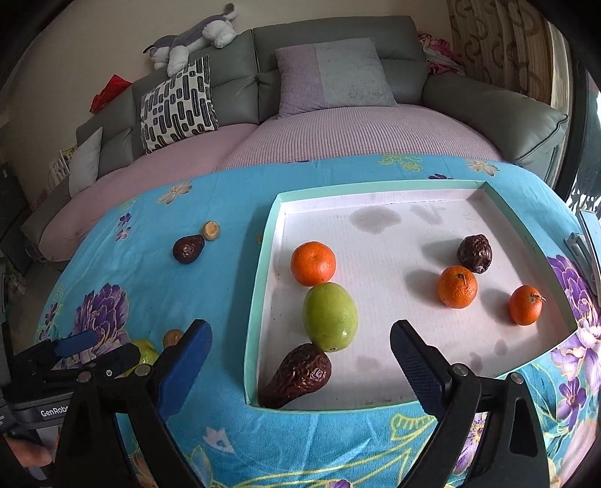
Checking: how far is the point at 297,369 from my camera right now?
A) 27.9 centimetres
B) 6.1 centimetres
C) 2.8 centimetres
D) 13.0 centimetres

D) 13.0 centimetres

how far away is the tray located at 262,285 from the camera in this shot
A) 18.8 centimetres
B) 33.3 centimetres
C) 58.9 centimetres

A) 18.8 centimetres

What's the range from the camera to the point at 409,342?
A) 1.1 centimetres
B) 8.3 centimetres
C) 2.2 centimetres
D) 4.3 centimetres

B) 8.3 centimetres

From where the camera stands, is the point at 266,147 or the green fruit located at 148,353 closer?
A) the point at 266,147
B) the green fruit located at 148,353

B) the green fruit located at 148,353

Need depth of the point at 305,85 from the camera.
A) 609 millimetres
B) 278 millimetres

A) 609 millimetres

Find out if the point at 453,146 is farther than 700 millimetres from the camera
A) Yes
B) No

B) No

